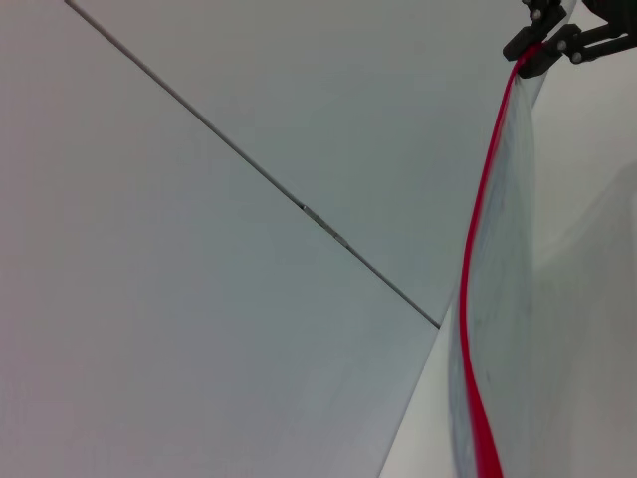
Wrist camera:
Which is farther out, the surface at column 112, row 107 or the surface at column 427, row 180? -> Looks like the surface at column 427, row 180.
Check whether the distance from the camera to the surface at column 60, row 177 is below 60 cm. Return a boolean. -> true
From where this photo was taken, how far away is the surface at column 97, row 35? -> It's roughly 32.2 cm from the lens.
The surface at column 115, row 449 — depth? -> It's roughly 33.2 cm from the lens.
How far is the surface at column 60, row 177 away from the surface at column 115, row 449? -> Straight line: 14.9 cm.
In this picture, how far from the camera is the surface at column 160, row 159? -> Roughly 34.3 cm from the viewpoint.
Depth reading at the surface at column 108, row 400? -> Looks like 33.0 cm.
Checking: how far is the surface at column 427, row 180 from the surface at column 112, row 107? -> Best guess: 23.9 cm.
